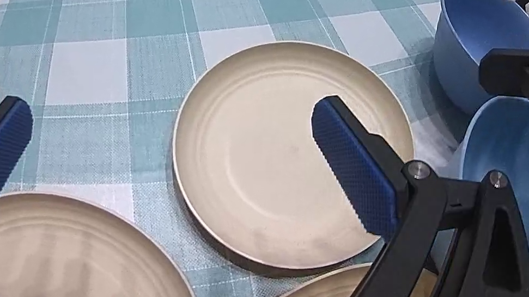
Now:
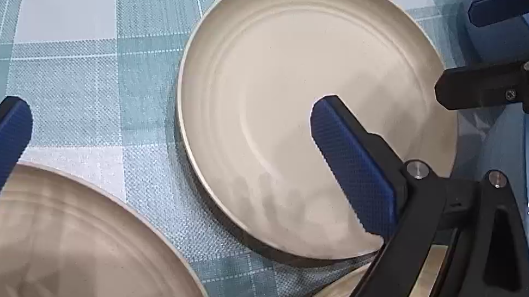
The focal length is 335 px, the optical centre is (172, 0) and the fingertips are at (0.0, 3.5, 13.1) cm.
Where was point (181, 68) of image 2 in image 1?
[176, 122]
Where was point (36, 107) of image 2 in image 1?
[64, 154]
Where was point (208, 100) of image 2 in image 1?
[199, 148]
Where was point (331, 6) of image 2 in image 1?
[306, 69]
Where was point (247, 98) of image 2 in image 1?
[231, 147]
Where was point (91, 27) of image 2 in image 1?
[107, 92]
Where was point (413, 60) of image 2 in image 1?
[379, 111]
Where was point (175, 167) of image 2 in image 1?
[172, 199]
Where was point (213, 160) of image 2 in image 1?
[202, 195]
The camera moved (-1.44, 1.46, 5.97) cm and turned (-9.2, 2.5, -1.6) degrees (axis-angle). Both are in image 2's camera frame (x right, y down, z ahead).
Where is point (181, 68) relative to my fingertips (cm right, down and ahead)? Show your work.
Same point in image 1: (176, 122)
Lens distortion: small
Corrected for the turn = (176, 122) rotated by (9.2, -2.5, 1.6) degrees = (159, 64)
Disparity in x = 159 - 181 = -22 px
Pixels from centre = 159 - 172 = -13 px
Depth = (focal length * move right - pixels from centre * move ahead) / disparity = (335 * (-1.44) - (-13) * 5.97) / (-22) = (-482.4 - (-77.61)) / (-22) = -404.79 / (-22) = 18.4 cm
Right of the camera = (x - centre x) * depth / focal length = (181 - 172) * 18.4 / 335 = 0.5 cm
Down from the camera = (y - centre y) * depth / focal length = (68 - 0) * 18.4 / 335 = 3.7 cm
From the fingertips = (right, down, depth) - fingertips = (0.5, 3.7, 18.4) - (0.0, 3.5, 13.1) = (0.5, 0.2, 5.3) cm
If I closed now, would that point be between the fingertips? no
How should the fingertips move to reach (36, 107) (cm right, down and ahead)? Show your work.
Same point in image 1: (64, 154)
Lens distortion: too large to triangulate
Depth by eye: about 18.8 cm
Right of the camera: about -8.4 cm
Down from the camera: about 6.6 cm
From the fingertips = (right, down, depth) - fingertips = (-8.4, 6.6, 18.8) - (0.0, 3.5, 13.1) = (-8.4, 3.1, 5.7) cm
If I closed now, would that point be between the fingertips? no
